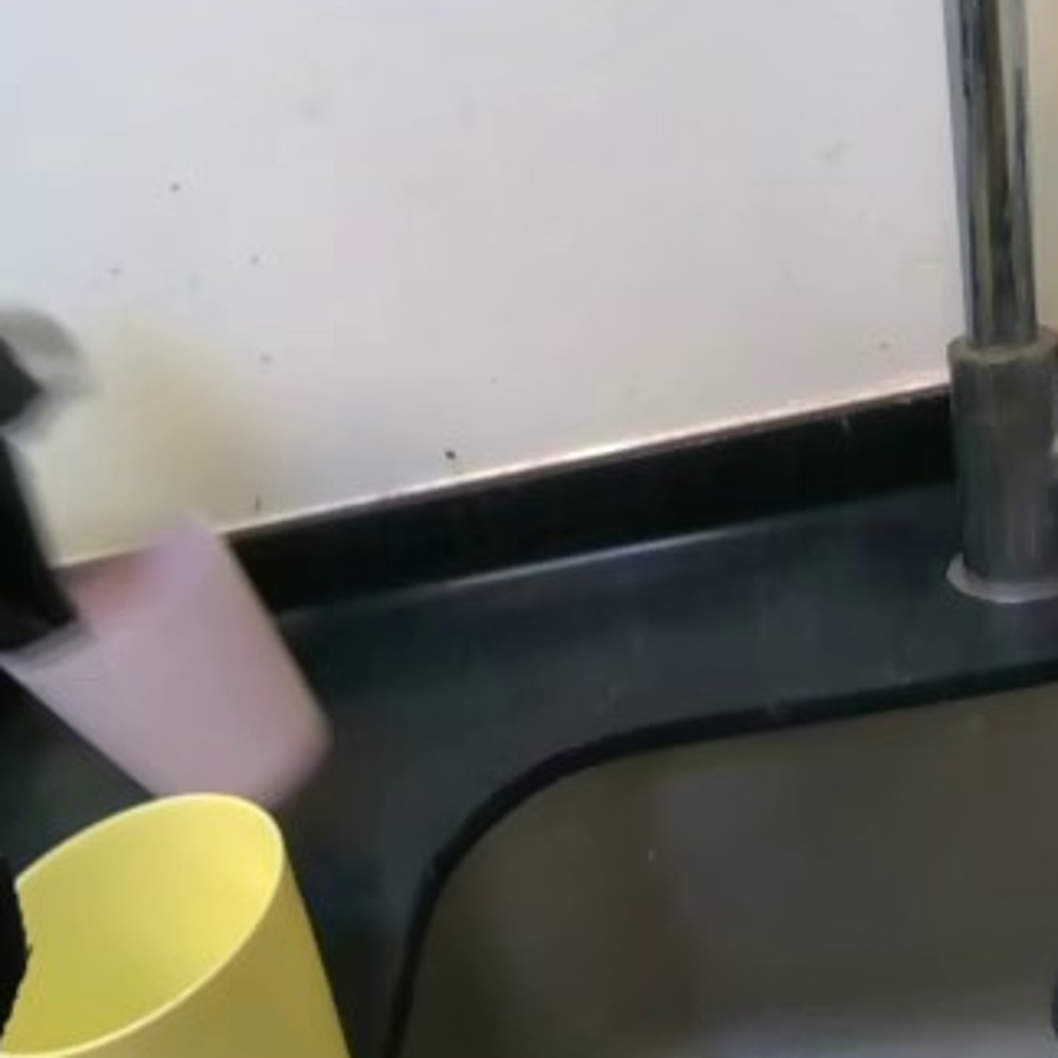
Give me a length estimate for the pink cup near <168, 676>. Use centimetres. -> 10.5
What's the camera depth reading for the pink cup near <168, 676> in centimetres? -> 32.7
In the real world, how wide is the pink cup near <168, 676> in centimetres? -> 6.8
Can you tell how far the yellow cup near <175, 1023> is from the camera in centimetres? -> 20.4
